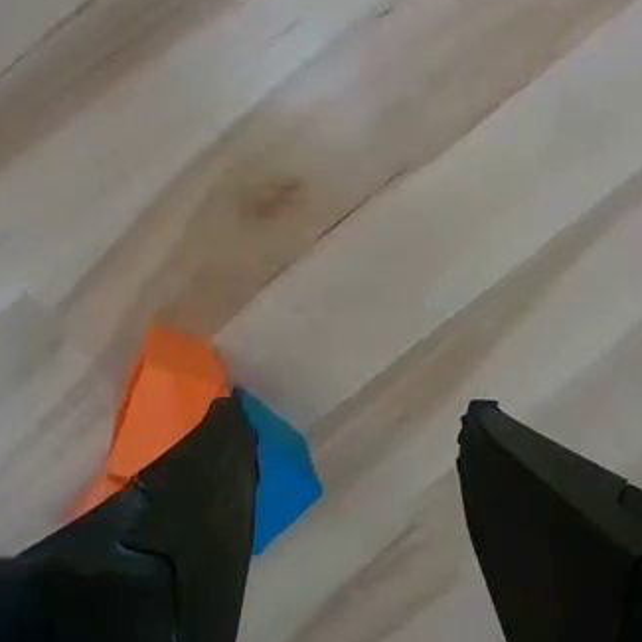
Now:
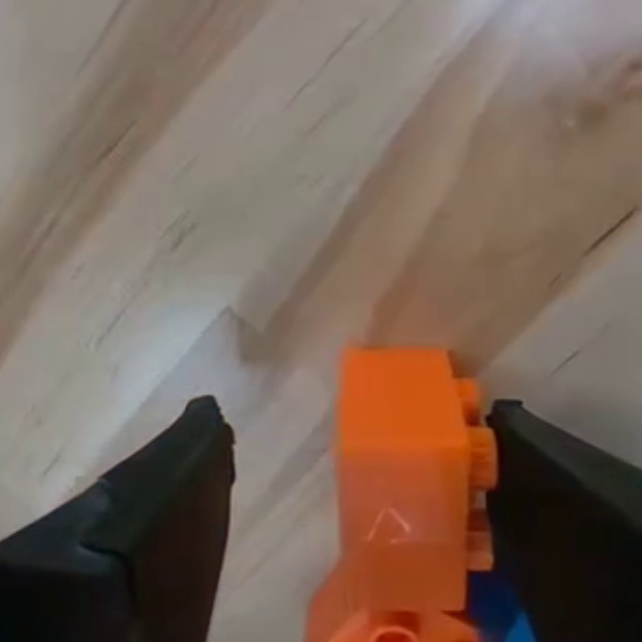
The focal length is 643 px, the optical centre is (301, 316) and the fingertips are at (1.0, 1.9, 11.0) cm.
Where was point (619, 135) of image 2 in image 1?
[278, 224]
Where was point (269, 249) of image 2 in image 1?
[62, 258]
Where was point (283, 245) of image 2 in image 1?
[71, 256]
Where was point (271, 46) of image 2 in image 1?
[81, 136]
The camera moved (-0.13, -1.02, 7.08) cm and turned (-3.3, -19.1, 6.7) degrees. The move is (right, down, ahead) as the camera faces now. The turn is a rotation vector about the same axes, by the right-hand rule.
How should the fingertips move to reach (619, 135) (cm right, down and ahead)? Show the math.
Match in image 1: (278, 224)
Lens distortion: small
Without the rotation = (278, 224) rotated by (3.3, 19.1, -6.7) degrees = (485, 171)
Disparity in x = 485 − 619 = -134 px
Pixels from centre = 485 − 301 = 184 px
Depth = (focal length × move right − pixels from centre × move ahead) / disparity = (643 × (-0.13) − 184 × 7.08) / (-134) = (-83.59 − 1302.72) / (-134) = -1386.31 / (-134) = 10.3 cm
Right of the camera = (x − centre x) × depth / focal length = (619 − 301) × 10.3 / 643 = 5.1 cm
Down from the camera = (y − centre y) × depth / focal length = (135 − 316) × 10.3 / 643 = -2.9 cm
From the fingertips = (right, down, depth) − fingertips = (5.1, -2.9, 10.3) − (1.0, 1.9, 11.0) = (4.1, -4.8, -0.7) cm
If I closed now, would that point be between the fingertips? no
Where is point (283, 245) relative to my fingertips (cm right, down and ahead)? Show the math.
Match in image 1: (71, 256)
Lens distortion: small
Without the rotation = (71, 256) rotated by (3.3, 19.1, -6.7) degrees = (286, 237)
Disparity in y = 237 − 245 = -8 px, too small to triangulate
Depth by eye ≈ 11.4 cm
Right of the camera = (x − centre x) × depth / focal length = (283 − 301) × 11.4 / 643 = -0.3 cm
Down from the camera = (y − centre y) × depth / focal length = (245 − 316) × 11.4 / 643 = -1.3 cm
From the fingertips = (right, down, depth) − fingertips = (-0.3, -1.3, 11.4) − (1.0, 1.9, 11.0) = (-1.3, -3.2, 0.4) cm
If I closed now, would that point be between the fingertips? no
